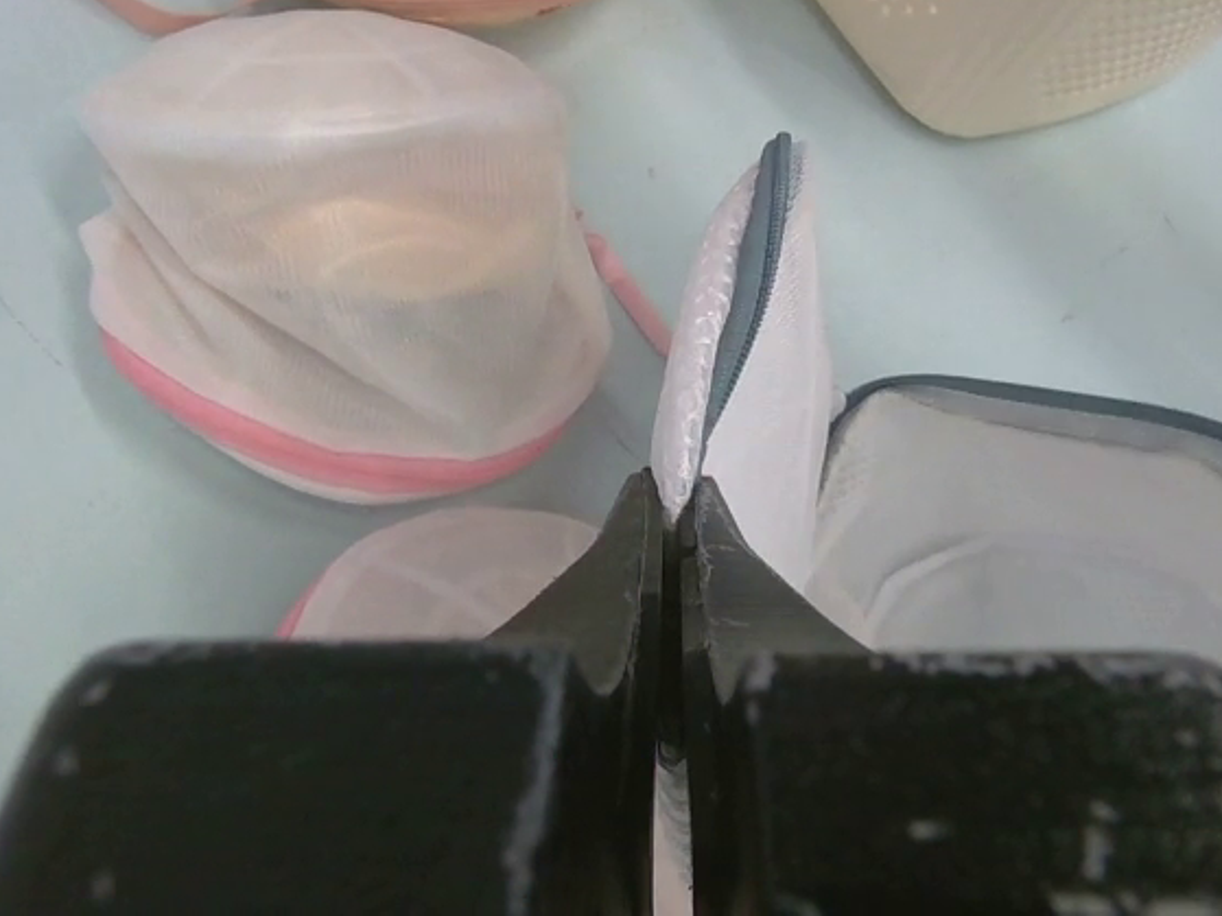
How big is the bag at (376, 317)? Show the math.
Actual size ≈ 17.1 cm
Opposite edges: (239, 19), (455, 490)
Apparent size = sqrt((455 - 239)^2 + (490 - 19)^2) = 518 px
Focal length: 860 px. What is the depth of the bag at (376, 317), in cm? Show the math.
Distance from the camera = focal length * actual size / apparent size = 860 * 17.1 / 518 = 28.4 cm
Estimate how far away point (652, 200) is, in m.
0.381
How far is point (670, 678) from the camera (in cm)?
9.9
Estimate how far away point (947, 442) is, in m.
0.377
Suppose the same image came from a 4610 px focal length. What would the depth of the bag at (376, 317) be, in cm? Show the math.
Distance from the camera = focal length * actual size / apparent size = 4610 * 17.1 / 518 = 152.2 cm
